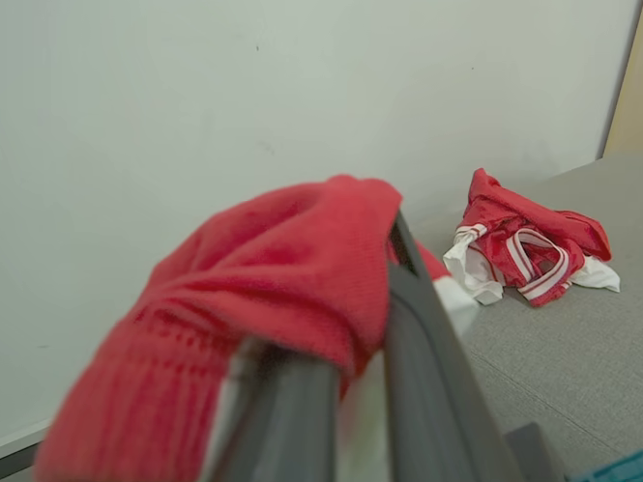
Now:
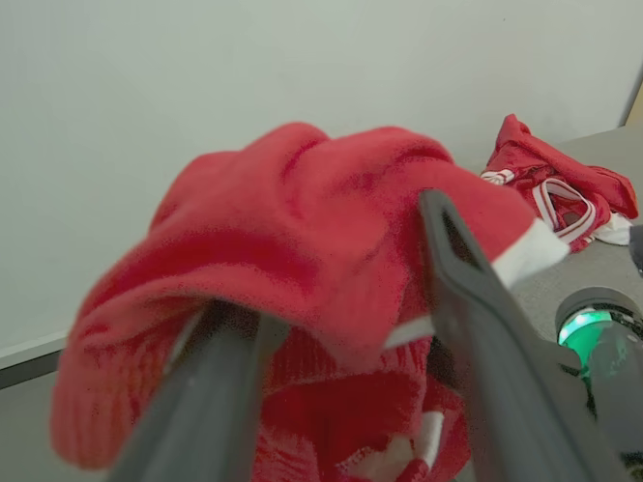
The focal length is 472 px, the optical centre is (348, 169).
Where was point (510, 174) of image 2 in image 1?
[482, 228]
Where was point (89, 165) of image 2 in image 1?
[79, 248]
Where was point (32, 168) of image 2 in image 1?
[23, 256]
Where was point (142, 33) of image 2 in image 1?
[124, 118]
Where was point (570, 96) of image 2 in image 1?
[547, 132]
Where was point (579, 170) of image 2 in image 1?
[549, 217]
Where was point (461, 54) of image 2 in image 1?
[435, 105]
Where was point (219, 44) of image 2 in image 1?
[199, 121]
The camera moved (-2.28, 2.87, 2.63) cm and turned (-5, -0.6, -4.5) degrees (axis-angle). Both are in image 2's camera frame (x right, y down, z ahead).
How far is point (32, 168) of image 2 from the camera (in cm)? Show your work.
Match in image 1: (23, 256)
Lens distortion: too large to triangulate
Estimated depth ≈ 57.9 cm
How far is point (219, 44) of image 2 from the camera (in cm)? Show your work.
Match in image 1: (199, 121)
Lens distortion: small
Without the rotation = (199, 121) rotated by (5, 0.6, 4.5) degrees = (208, 68)
Parallax in y = 68 - 44 = 24 px
Pixels from centre = 68 - 169 = -101 px
Depth = (focal length * move down - pixels from centre * move ahead) / parallax = (472 * 2.87 - (-101) * 2.63) / 24 = (1354.64 - (-265.63)) / 24 = 1620.27 / 24 = 67.5 cm
